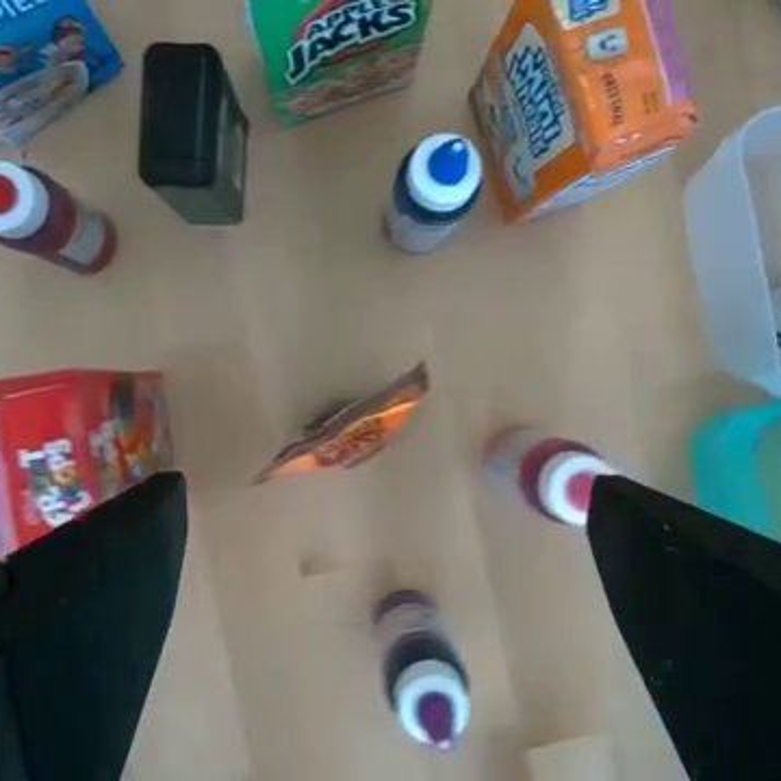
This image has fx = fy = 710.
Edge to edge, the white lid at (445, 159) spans 29 mm.
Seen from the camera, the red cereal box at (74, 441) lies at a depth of 241 mm.
